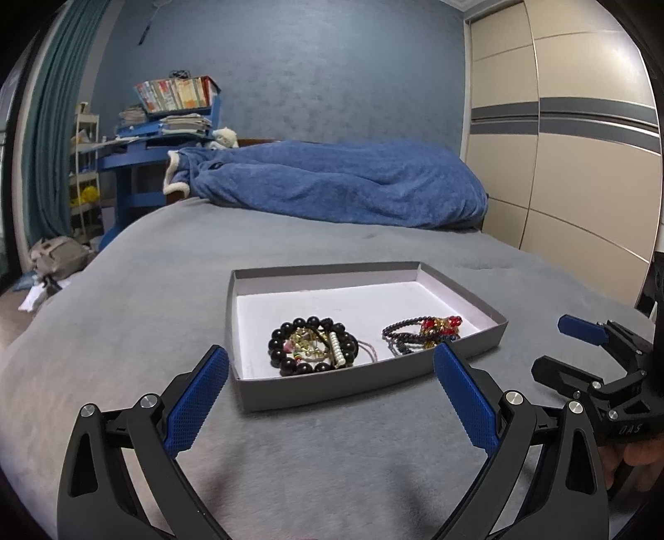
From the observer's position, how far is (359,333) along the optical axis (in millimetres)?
270

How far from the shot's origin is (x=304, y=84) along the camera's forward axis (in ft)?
4.639

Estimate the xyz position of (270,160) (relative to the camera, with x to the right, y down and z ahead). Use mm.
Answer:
(-294, -546, 1114)

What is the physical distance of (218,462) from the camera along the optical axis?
0.116m

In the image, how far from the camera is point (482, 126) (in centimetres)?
152.0

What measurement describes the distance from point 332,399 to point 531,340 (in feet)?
0.961

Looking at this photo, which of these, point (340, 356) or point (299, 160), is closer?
point (340, 356)

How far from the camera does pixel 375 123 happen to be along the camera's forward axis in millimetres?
1617

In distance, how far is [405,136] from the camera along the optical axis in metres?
1.691

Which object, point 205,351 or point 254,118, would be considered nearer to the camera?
point 205,351

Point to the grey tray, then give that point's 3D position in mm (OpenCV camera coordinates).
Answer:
(477, 299), at (194, 34, 301)

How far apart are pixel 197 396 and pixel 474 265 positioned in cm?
64.8

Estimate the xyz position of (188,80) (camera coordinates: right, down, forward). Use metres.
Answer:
(-0.924, -1.246, 1.088)

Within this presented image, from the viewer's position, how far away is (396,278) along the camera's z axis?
397mm

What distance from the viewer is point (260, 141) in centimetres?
149.5

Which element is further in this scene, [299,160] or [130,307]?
[299,160]

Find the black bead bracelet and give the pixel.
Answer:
(313, 346)

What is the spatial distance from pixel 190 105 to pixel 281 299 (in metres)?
1.624

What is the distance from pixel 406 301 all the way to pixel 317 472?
264 mm
